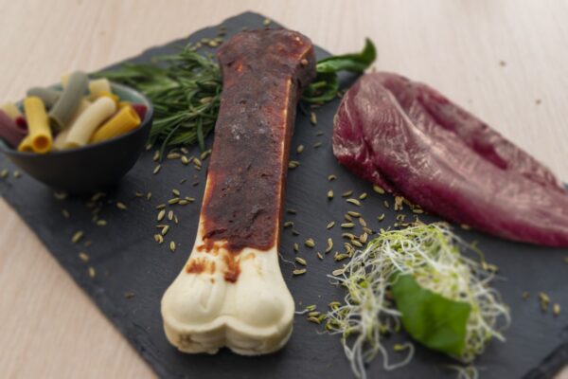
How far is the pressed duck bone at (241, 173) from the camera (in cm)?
41.6
